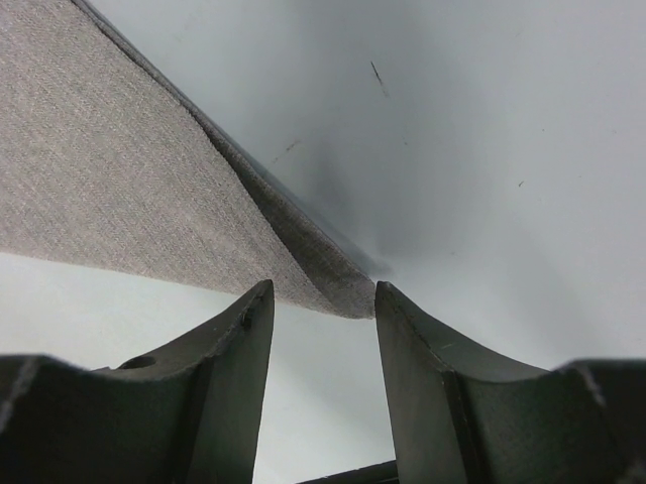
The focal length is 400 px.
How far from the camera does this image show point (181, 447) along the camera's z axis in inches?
2.47

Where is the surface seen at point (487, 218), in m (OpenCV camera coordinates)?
(0.064, -0.008, 0.153)

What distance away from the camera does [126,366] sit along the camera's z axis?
0.073 metres

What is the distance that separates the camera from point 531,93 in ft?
0.422

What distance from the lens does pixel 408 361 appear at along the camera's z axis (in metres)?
0.090

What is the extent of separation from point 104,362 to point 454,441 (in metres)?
0.287

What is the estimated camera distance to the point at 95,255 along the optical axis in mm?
225

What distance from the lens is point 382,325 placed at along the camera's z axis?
13.4cm

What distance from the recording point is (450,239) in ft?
0.529

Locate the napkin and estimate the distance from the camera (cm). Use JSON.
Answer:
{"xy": [121, 182], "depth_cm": 19.6}

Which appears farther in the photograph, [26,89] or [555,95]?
[26,89]

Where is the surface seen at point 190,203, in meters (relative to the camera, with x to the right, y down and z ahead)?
(-0.064, -0.018, 0.190)

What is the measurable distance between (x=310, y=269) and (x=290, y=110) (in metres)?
0.072

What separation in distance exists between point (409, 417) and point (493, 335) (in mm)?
106

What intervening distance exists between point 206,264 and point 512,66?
0.162 m

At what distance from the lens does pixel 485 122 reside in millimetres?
137

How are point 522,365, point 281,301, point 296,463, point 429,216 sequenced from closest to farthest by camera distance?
point 522,365 → point 429,216 → point 281,301 → point 296,463

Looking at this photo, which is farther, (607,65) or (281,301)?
(281,301)
